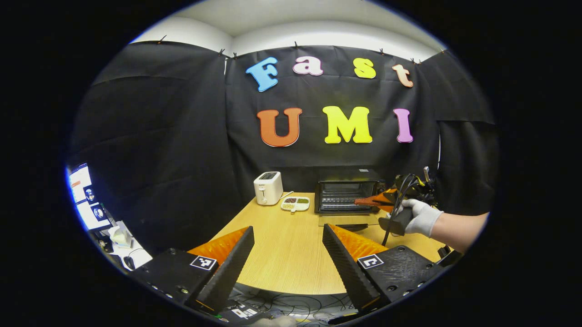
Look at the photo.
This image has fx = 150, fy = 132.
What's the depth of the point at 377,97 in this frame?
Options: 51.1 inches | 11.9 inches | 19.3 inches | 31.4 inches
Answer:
31.4 inches
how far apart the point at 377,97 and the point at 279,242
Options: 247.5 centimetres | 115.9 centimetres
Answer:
115.9 centimetres
